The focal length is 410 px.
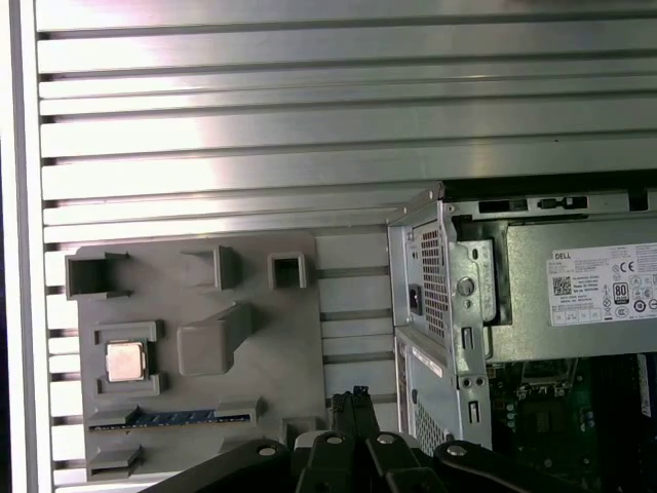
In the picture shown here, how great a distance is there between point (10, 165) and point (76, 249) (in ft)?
0.326

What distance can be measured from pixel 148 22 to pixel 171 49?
0.116 feet

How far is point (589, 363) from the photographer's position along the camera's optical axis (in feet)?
1.212

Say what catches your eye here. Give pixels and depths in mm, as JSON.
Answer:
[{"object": "green memory stick", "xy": [168, 418], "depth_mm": 353}]

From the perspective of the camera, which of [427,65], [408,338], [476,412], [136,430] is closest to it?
[476,412]

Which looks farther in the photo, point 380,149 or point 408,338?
point 380,149

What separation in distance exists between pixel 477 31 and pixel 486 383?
1.128ft

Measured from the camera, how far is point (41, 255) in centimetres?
37.2

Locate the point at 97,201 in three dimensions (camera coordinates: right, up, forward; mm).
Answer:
(-217, 47, 377)

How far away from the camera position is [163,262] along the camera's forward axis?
0.369 meters

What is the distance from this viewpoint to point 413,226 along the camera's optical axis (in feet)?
1.111

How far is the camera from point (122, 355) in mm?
352

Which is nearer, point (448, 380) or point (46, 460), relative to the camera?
point (448, 380)

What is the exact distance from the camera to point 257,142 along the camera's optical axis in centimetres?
38.2

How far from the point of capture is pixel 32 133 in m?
0.376

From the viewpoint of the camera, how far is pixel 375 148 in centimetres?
38.6

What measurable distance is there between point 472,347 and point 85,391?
34.0 cm

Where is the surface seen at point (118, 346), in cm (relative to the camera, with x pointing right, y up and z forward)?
(-18.4, -8.3, 35.2)
